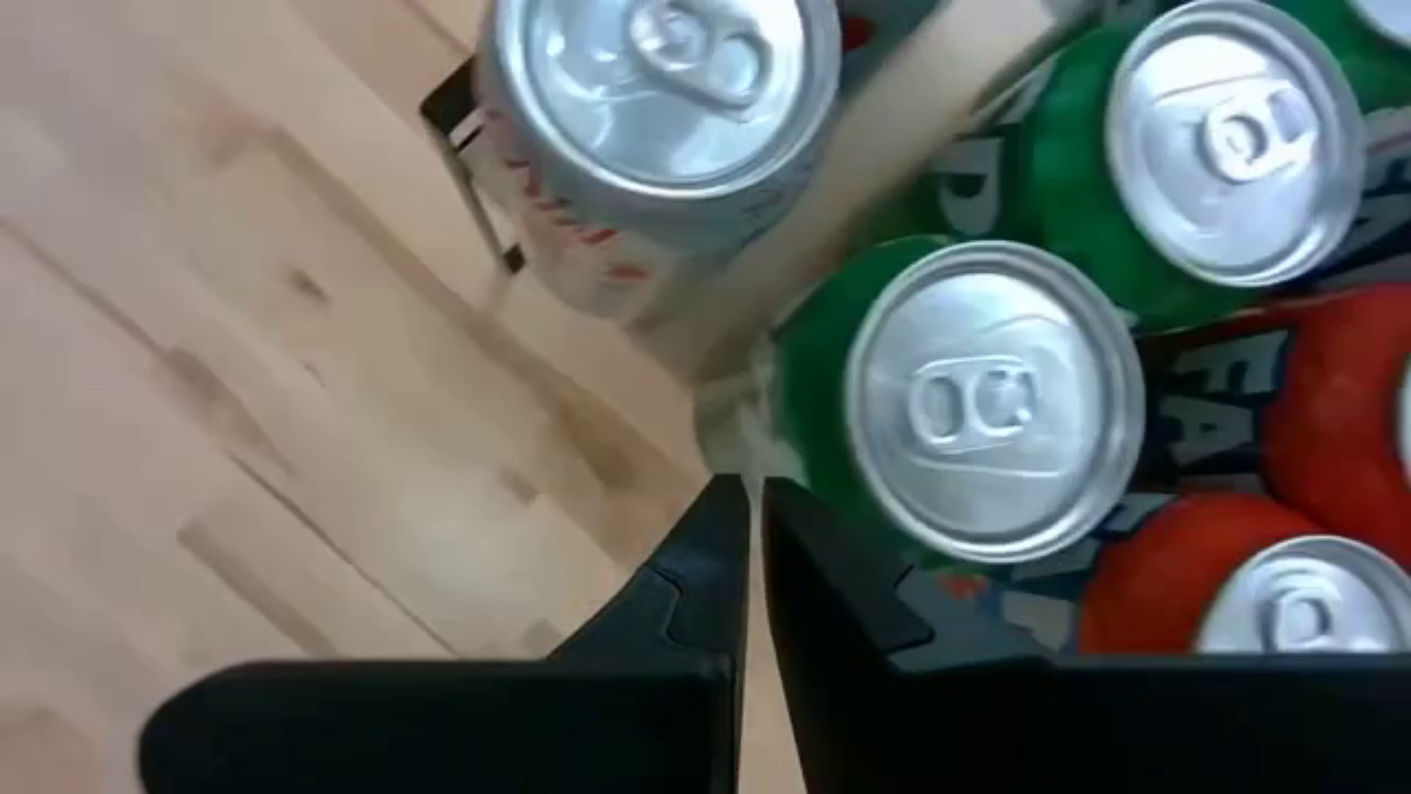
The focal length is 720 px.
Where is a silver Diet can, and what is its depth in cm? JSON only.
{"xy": [658, 98], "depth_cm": 11.4}
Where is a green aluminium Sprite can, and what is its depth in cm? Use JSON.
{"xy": [1162, 162], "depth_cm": 12.9}
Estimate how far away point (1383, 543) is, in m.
0.143
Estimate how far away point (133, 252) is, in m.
0.341
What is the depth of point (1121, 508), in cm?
15.8
